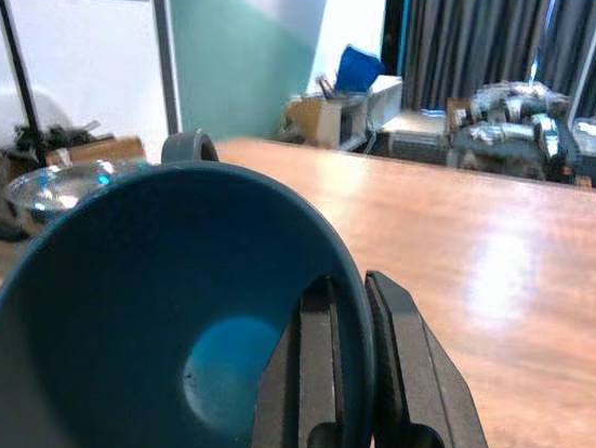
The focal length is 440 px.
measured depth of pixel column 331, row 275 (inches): 3.7
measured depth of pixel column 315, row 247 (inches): 3.9
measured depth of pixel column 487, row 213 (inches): 23.2
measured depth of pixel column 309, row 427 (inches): 2.5
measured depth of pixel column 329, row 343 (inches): 3.0
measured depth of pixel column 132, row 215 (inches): 4.5
